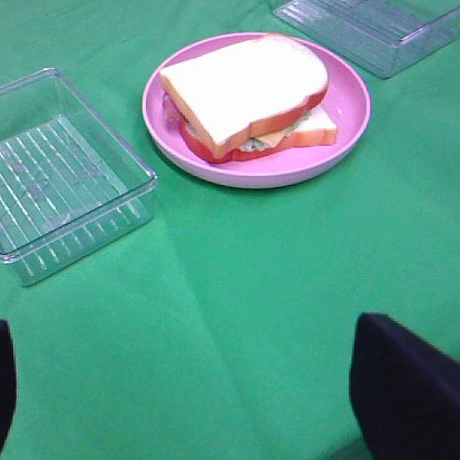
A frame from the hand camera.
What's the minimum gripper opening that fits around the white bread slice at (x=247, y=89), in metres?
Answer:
approximately 0.137 m
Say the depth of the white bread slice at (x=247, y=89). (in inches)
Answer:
approximately 19.1 in
